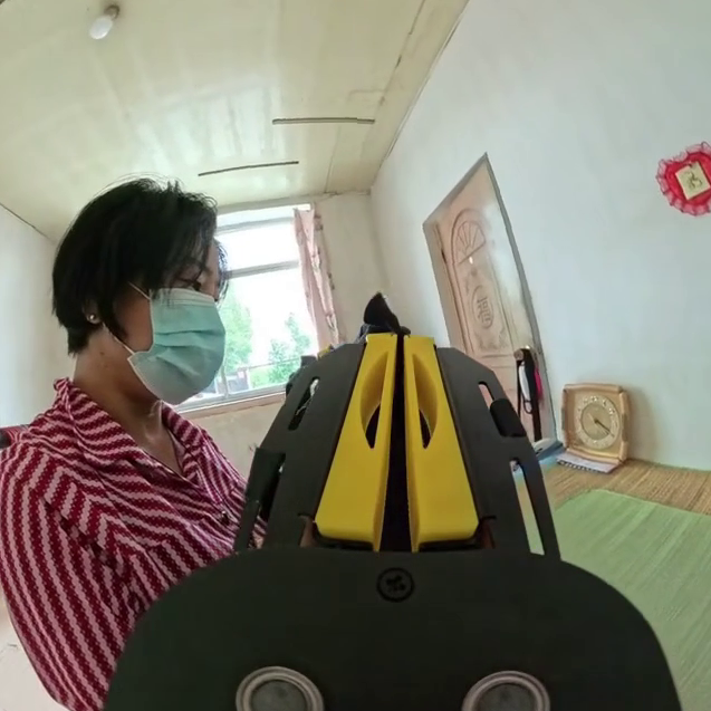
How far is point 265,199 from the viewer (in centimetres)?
341.7

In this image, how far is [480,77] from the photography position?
128.8 centimetres

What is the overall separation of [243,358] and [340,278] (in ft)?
4.919

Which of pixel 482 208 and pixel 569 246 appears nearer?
pixel 569 246

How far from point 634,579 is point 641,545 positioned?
14.7 cm

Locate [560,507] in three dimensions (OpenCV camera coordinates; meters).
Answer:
(0.765, 0.596, 0.950)

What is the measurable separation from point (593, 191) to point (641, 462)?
47.12 inches

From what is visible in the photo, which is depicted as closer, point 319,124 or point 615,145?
point 615,145

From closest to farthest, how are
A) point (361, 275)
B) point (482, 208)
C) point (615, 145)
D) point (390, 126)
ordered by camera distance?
1. point (615, 145)
2. point (482, 208)
3. point (390, 126)
4. point (361, 275)

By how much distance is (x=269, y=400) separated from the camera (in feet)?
11.435

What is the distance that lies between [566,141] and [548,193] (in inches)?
10.81

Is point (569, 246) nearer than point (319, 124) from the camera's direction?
Yes

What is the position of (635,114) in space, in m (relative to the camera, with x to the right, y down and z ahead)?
(0.982, -0.882, 0.610)

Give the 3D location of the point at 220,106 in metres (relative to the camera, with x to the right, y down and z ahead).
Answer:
(-1.067, -1.798, 1.770)

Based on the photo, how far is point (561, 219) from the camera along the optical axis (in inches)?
45.40

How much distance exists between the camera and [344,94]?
1899mm

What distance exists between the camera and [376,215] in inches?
138.01

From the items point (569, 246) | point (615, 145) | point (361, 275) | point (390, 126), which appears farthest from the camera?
point (361, 275)

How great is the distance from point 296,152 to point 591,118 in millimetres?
2537

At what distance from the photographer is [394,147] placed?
8.567ft

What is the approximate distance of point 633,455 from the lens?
3.277 ft

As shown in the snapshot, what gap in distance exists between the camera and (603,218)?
3.072ft

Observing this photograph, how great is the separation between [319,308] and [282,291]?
0.609 meters
